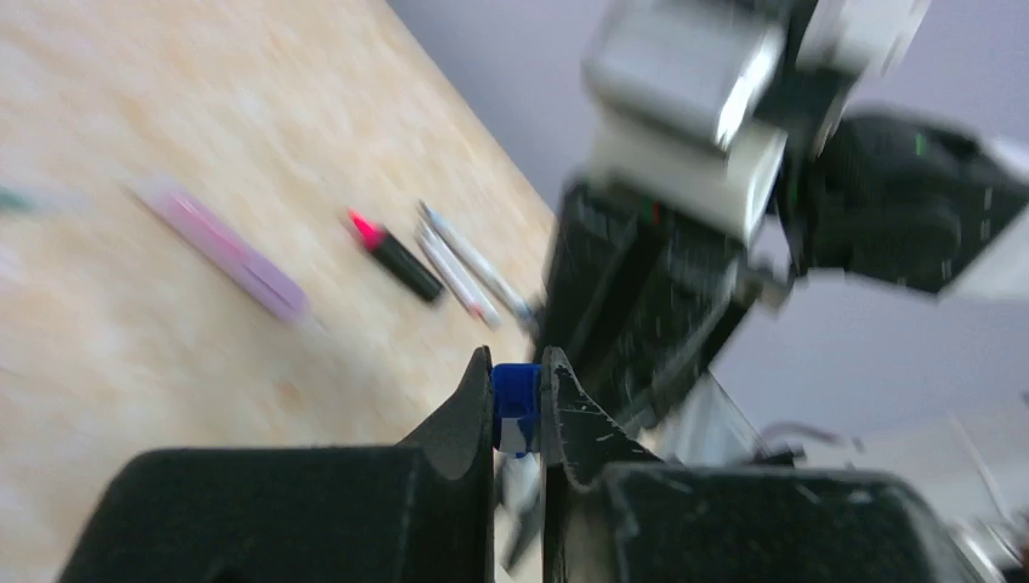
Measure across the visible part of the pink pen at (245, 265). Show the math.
Real size ≈ 12.5 cm
Endpoints: (145, 181), (305, 316)
Size in pixels = √((305 − 145)² + (316 − 181)²) = 209 px
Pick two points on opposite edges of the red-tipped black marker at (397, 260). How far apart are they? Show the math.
Real size ≈ 9.6 cm
Endpoints: (348, 212), (436, 298)
Size in pixels = √((436 − 348)² + (298 − 212)²) = 123 px
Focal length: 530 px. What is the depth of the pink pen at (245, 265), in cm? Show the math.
Depth = focal length × real size ÷ size in pixels = 530 × 12.5 ÷ 209 = 31.7 cm
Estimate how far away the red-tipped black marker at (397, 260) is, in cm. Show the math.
Depth = focal length × real size ÷ size in pixels = 530 × 9.6 ÷ 123 = 41.4 cm
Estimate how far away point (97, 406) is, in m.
0.249
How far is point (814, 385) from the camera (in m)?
0.695
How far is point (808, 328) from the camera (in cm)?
66.9
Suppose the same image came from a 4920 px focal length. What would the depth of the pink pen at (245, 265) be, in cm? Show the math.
Depth = focal length × real size ÷ size in pixels = 4920 × 12.5 ÷ 209 = 294.3 cm
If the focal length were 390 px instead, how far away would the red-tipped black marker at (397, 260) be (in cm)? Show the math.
Depth = focal length × real size ÷ size in pixels = 390 × 9.6 ÷ 123 = 30.4 cm
